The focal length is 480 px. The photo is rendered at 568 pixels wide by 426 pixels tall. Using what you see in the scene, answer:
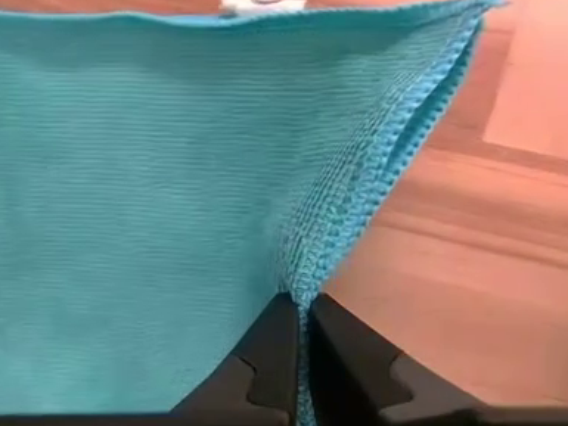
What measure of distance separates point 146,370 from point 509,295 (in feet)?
0.39

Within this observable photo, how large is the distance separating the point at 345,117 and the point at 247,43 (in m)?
0.04

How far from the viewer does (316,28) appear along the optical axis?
0.477 ft

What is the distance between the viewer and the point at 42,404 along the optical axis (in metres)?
0.16

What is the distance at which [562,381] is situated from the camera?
0.15 metres

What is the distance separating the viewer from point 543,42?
14.4 centimetres

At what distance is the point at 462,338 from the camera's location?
0.15 metres

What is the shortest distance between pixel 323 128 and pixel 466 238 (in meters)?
0.06

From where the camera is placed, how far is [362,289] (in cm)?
15.2

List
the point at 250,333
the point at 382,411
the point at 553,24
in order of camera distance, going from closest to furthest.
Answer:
the point at 382,411
the point at 250,333
the point at 553,24

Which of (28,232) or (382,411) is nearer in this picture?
(382,411)

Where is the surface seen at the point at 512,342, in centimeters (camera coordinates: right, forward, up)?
(7.0, 14.9, -4.0)

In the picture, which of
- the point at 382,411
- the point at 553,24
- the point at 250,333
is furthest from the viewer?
the point at 553,24

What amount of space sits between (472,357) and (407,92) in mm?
84

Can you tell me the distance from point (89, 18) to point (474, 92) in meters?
0.12

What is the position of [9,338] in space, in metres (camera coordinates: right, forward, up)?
(-0.097, 0.161, -0.044)

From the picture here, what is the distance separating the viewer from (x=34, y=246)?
0.518 ft

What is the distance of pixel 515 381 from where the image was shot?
14.9 centimetres

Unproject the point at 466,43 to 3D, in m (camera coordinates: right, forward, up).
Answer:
(0.049, 0.133, 0.046)

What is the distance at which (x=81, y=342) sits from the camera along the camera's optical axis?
159 millimetres

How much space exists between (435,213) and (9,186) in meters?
0.14

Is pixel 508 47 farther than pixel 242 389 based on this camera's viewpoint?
Yes
